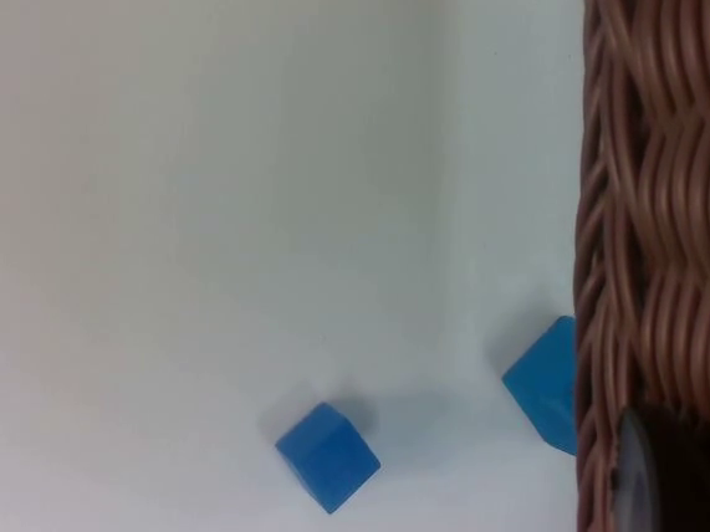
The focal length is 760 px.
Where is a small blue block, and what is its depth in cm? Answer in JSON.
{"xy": [325, 450], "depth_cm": 32.4}
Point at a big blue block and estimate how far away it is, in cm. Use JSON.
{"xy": [540, 379], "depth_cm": 38.1}
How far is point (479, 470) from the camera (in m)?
0.388
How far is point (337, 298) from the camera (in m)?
0.349
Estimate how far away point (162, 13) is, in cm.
30.9
